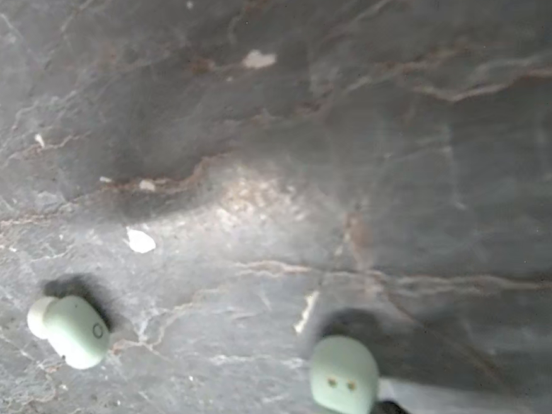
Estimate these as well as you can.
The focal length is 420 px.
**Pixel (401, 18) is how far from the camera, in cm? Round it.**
roughly 8 cm

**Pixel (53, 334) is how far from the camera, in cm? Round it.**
roughly 11 cm

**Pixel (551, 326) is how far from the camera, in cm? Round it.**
roughly 10 cm

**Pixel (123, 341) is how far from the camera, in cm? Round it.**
roughly 13 cm

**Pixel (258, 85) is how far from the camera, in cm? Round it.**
roughly 9 cm

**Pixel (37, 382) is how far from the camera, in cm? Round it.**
roughly 15 cm

